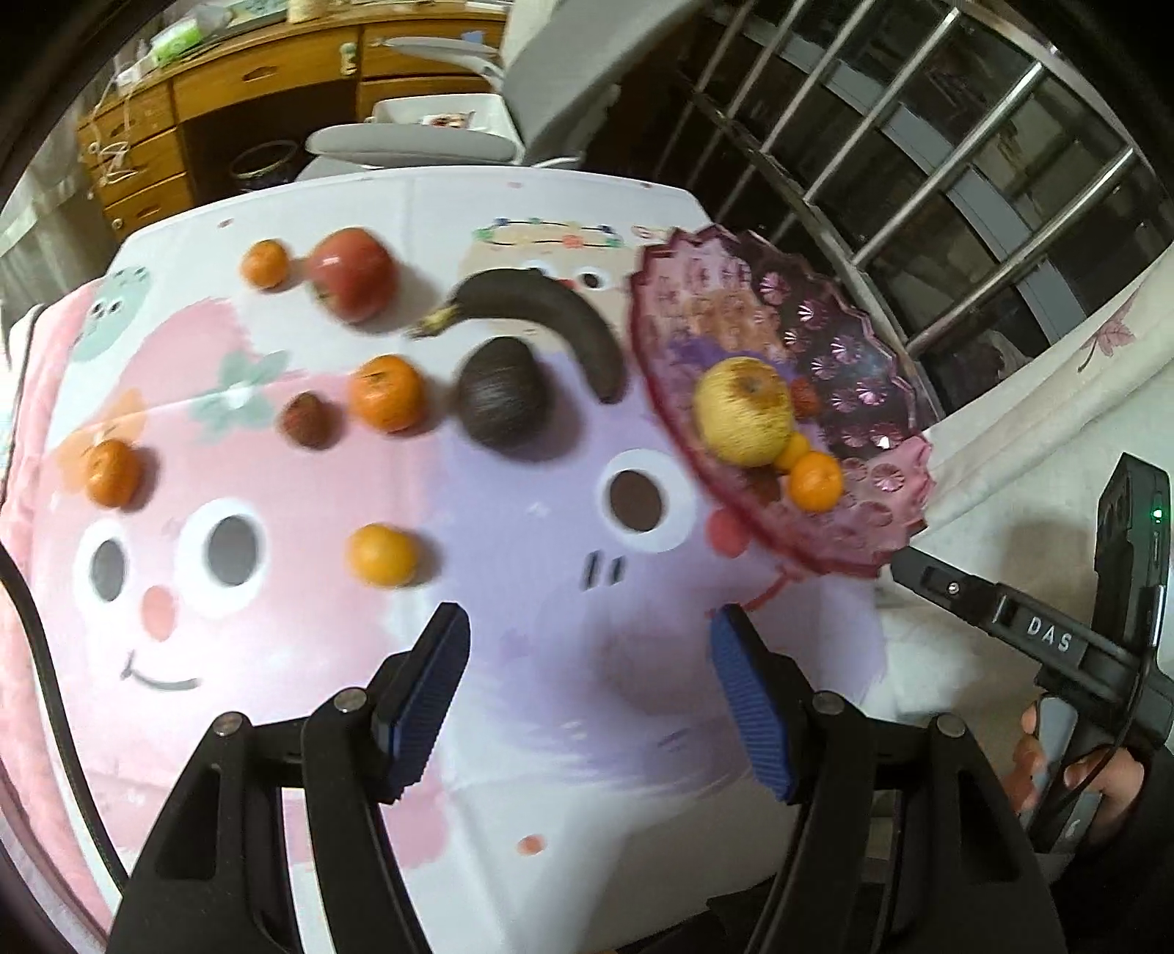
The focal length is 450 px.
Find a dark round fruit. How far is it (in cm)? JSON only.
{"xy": [503, 401], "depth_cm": 22.2}
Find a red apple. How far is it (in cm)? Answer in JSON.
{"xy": [353, 274], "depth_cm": 22.1}
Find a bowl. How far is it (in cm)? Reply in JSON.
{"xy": [866, 353], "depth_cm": 32.9}
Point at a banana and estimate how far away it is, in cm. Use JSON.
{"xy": [544, 316], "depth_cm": 29.1}
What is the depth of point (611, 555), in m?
0.261
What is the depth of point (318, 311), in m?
0.261
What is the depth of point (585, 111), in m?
0.414
